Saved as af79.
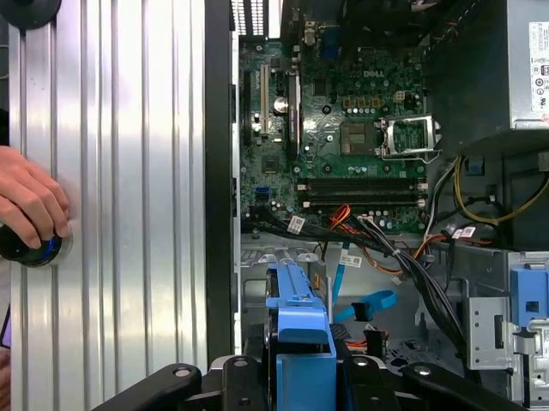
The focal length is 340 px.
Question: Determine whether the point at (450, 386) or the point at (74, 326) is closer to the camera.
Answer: point at (450, 386)

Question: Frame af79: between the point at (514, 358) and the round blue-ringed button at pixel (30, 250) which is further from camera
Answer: round blue-ringed button at pixel (30, 250)

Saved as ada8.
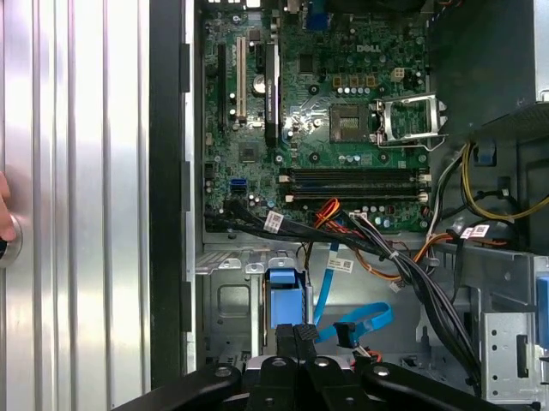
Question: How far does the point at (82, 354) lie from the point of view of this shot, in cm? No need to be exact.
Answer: 38

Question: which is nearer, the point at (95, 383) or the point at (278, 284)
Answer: point at (278, 284)

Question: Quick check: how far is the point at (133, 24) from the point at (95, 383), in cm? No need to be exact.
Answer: 41

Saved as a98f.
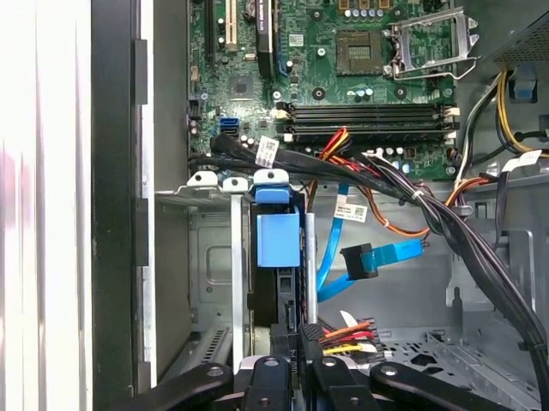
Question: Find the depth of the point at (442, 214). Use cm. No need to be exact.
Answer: 24

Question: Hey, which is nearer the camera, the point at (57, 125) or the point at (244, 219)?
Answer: point at (244, 219)

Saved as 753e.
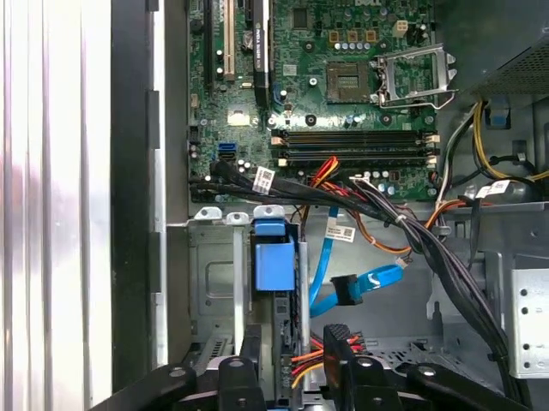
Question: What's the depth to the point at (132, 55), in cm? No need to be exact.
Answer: 18

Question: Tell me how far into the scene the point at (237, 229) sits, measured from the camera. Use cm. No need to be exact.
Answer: 19

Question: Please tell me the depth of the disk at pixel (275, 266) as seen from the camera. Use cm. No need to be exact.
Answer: 19

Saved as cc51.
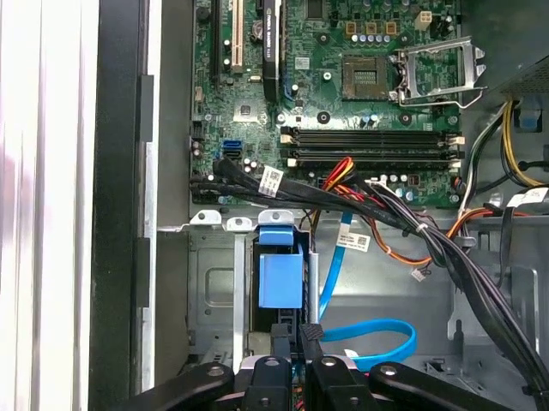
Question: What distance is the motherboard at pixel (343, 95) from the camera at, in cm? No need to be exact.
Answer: 31

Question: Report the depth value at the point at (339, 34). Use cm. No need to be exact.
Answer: 31

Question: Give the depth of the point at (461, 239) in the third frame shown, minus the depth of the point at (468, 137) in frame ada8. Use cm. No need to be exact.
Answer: -12

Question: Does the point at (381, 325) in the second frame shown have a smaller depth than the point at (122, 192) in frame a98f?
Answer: nope

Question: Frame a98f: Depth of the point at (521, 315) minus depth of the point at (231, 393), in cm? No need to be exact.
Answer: 9

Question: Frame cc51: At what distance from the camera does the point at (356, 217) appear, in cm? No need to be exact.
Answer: 32

